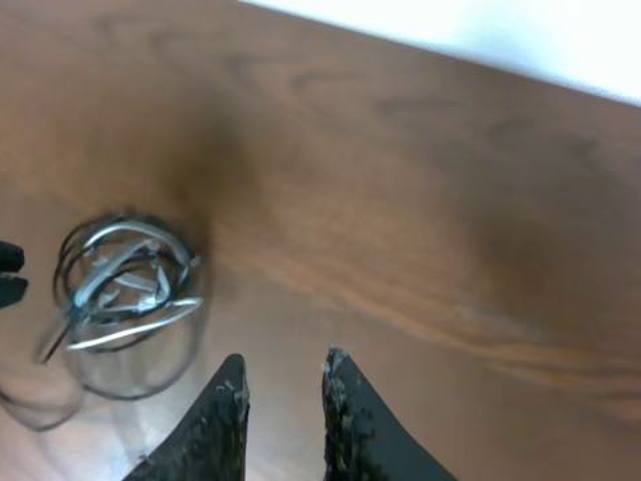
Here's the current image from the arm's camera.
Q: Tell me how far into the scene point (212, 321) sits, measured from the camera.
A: 450 mm
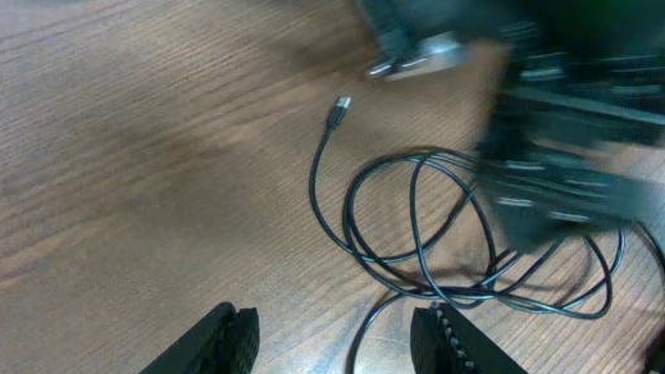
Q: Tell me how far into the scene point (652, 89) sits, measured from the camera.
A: 151 mm
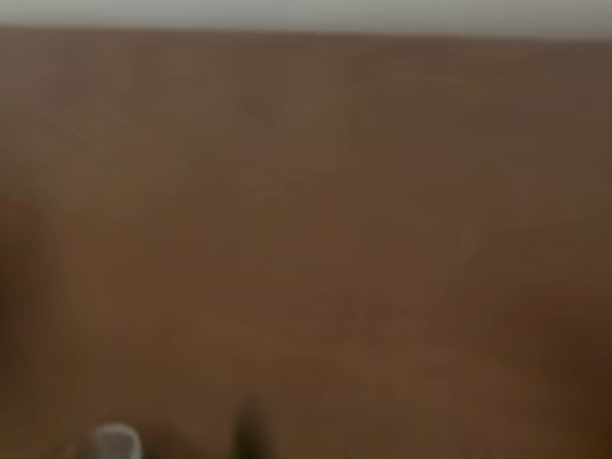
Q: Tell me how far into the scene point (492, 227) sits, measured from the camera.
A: 471 mm
